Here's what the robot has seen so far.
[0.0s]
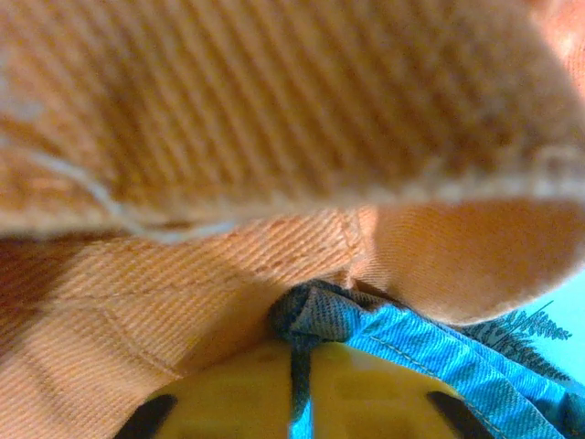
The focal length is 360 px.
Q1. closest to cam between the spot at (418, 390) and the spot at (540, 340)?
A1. The spot at (418, 390) is in front.

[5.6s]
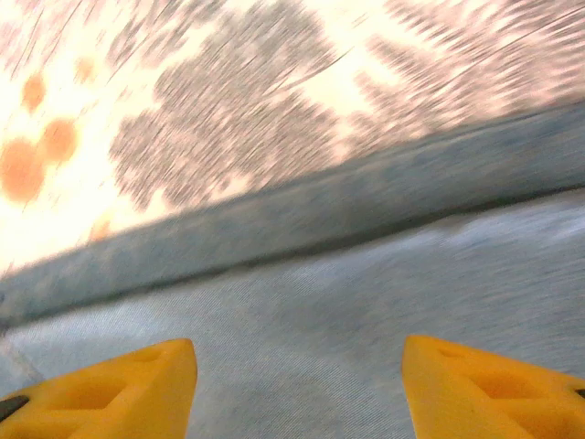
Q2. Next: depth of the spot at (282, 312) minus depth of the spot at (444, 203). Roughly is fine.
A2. About 0.03 meters.

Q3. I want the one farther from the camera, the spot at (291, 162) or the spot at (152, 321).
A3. the spot at (152, 321)

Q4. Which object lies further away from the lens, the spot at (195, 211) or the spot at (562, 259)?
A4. The spot at (195, 211) lies farther out.

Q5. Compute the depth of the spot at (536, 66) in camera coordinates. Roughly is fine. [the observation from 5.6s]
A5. Depth: 0.16 meters.

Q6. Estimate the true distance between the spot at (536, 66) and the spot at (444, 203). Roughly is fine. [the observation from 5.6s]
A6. approx 0.07 meters

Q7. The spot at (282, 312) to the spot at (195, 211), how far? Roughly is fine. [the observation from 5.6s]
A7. roughly 0.08 meters

